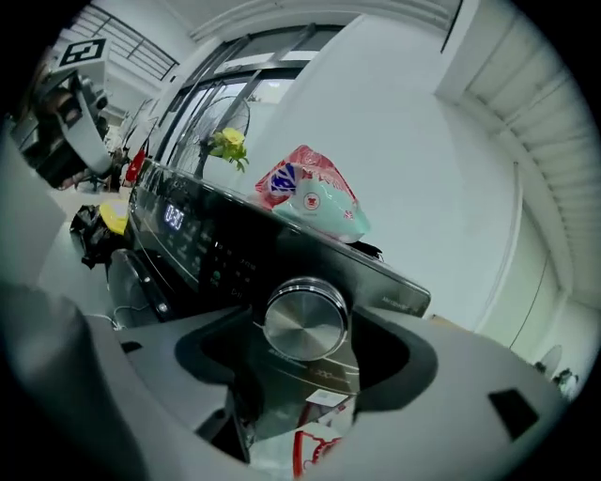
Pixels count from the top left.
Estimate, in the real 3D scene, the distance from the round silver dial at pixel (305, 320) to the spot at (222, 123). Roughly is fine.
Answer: 2221 mm.
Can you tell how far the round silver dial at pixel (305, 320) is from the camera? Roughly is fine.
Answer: 91 mm.
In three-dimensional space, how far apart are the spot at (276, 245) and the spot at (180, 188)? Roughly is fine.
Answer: 143 mm.
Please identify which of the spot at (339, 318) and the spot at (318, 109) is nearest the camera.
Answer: The spot at (339, 318).
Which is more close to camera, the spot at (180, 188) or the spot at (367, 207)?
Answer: The spot at (180, 188).
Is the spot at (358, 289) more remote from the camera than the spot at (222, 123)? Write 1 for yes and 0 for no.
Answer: 0
